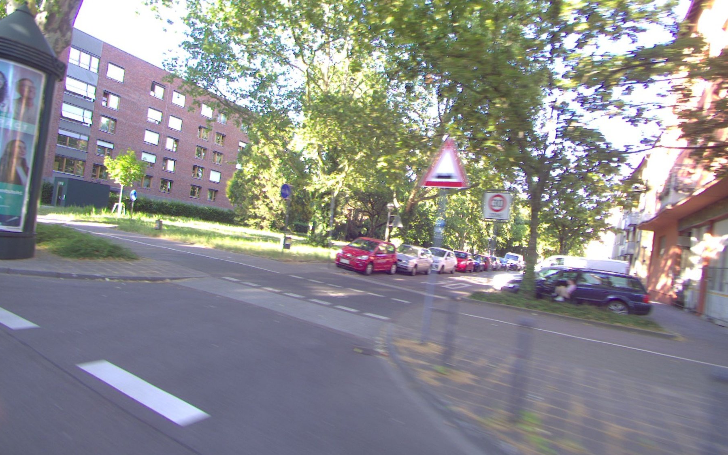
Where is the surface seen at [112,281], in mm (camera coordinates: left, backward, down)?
(5278, -8404, 1096)

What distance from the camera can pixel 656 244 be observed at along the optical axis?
27265 millimetres

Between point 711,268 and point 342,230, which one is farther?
point 342,230

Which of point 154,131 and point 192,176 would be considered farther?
point 192,176

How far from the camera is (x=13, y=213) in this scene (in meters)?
8.59

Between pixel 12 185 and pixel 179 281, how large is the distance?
3843 mm

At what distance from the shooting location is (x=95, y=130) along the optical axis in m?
50.6

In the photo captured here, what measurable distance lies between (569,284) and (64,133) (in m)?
56.2

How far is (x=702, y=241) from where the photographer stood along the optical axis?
1789 centimetres

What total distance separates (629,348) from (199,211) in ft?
180

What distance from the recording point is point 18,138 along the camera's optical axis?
336 inches

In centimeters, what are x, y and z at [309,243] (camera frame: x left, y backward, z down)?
(413, -3051, 116)

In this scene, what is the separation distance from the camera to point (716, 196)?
48.3ft

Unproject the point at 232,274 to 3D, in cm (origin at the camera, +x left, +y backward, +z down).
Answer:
(362, -1098, 125)

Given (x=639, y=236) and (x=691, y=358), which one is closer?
(x=691, y=358)

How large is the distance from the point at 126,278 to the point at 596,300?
13.3 metres

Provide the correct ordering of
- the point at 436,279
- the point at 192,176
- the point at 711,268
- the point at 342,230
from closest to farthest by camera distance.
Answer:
the point at 711,268
the point at 436,279
the point at 342,230
the point at 192,176

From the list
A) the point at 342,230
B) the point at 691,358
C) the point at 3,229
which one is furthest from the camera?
the point at 342,230

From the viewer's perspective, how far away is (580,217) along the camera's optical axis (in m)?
34.6

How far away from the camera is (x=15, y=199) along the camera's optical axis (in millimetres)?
8586

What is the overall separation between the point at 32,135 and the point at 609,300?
16.0m

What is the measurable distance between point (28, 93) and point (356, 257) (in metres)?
11.3

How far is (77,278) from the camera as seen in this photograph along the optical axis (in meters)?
8.11
